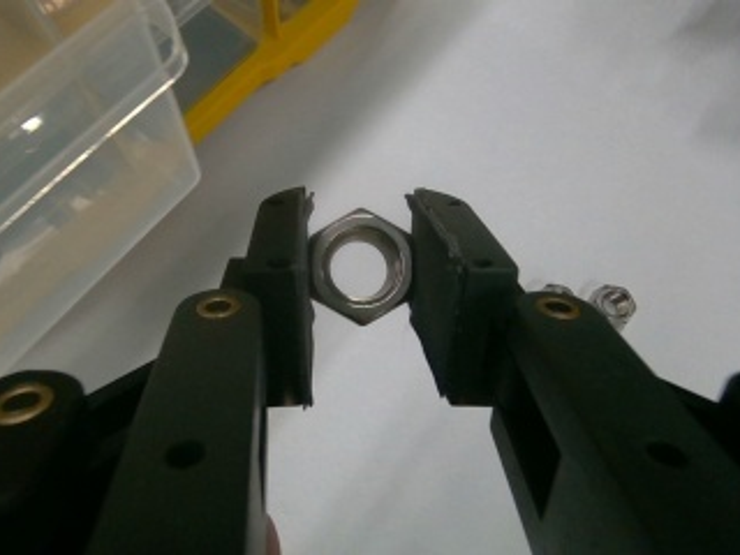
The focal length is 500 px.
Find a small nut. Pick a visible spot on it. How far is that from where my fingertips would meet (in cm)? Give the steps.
Where the fingertips would meet: at (352, 255), depth ≈ 10.8 cm
Small nut: at (611, 299), depth ≈ 27.3 cm
Ahead = object depth - fingertip depth = 27.3 - 10.8 = 16.5 cm
Right of the fingertips ≈ 14.9 cm
Down from the fingertips ≈ 1.7 cm
Distance = sqrt(ahead^2 + right^2 + down^2) = sqrt(16.5^2 + 14.9^2 + 1.7^2) = 22.3 cm
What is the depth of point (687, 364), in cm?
27.4
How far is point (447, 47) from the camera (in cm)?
34.4
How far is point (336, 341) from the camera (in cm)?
27.5
